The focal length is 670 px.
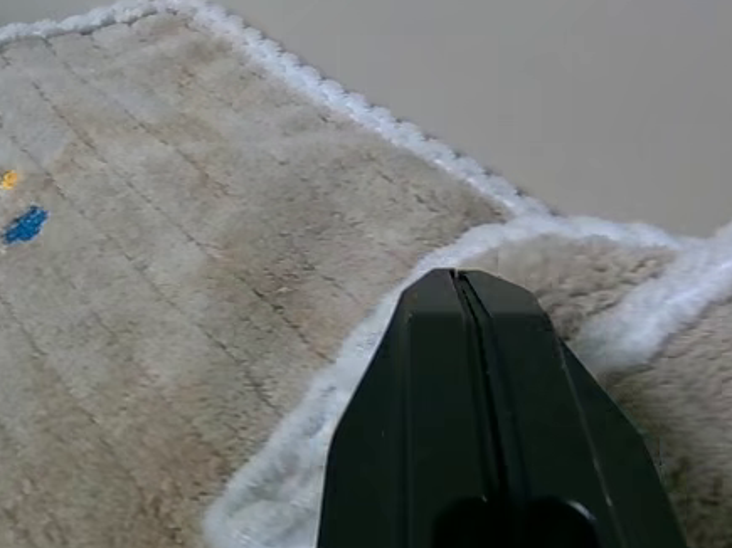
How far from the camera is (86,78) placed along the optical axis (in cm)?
17.7

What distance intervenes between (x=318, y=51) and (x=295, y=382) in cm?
9.6

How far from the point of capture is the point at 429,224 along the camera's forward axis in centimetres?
12.1

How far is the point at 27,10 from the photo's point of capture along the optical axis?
0.700ft

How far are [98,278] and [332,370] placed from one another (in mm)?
55

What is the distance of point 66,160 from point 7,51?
67 mm

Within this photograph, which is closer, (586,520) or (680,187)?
(586,520)

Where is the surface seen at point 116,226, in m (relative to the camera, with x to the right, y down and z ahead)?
(-0.051, -0.010, 0.137)

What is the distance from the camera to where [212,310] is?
0.12 meters

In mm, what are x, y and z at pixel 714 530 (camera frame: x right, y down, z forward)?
(40, 30, 77)

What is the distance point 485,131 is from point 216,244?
6.0 cm

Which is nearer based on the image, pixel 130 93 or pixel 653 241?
pixel 653 241

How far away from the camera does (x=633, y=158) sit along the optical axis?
0.13m

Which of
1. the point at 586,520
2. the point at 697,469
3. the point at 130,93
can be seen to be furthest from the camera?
the point at 130,93

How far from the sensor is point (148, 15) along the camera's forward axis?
19.3 centimetres

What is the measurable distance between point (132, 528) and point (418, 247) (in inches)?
2.46

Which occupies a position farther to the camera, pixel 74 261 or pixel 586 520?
pixel 74 261

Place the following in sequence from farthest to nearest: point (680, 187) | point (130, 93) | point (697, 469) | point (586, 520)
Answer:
point (130, 93) → point (680, 187) → point (697, 469) → point (586, 520)

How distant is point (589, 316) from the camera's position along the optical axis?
93 mm

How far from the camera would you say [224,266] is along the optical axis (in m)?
0.12

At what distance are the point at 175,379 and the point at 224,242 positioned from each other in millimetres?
28

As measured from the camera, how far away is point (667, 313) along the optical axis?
0.09 metres

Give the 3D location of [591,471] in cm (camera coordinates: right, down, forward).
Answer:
(2.0, 1.8, 6.1)
